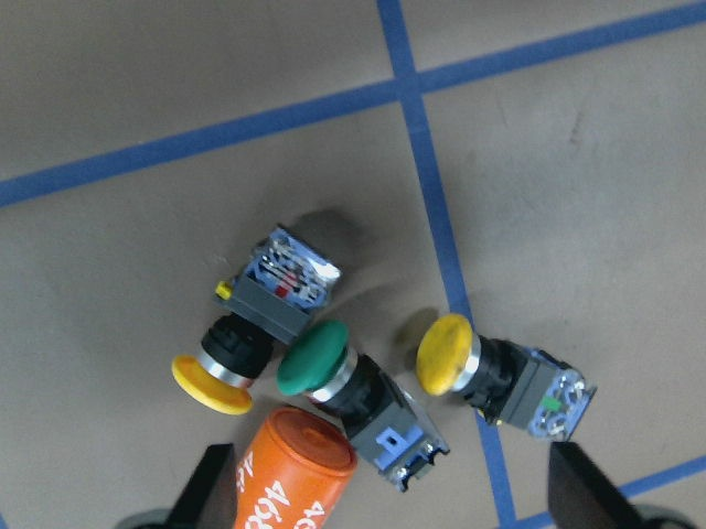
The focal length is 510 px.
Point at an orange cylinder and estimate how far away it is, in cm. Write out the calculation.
Pixel: (298, 465)
Edge pixels: (243, 453), (334, 506)
Apparent size = sqrt((334 - 243)^2 + (506 - 453)^2) = 105 px
Real size ≈ 4.5 cm
Distance = focal length * real size / apparent size = 510 * 4.5 / 105 = 21.9 cm
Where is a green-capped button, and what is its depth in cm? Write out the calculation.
Pixel: (314, 357)
Edge pixels: (286, 394), (342, 323)
Apparent size = sqrt((342 - 286)^2 + (394 - 323)^2) = 90 px
Real size ≈ 3.7 cm
Distance = focal length * real size / apparent size = 510 * 3.7 / 90 = 21.0 cm
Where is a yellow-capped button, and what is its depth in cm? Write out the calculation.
Pixel: (447, 342)
Edge pixels: (427, 392), (459, 314)
Apparent size = sqrt((459 - 427)^2 + (392 - 314)^2) = 84 px
Real size ≈ 3.7 cm
Distance = focal length * real size / apparent size = 510 * 3.7 / 84 = 22.5 cm
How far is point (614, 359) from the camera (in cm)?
26.7
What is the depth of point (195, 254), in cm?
22.7
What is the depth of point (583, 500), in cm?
12.3
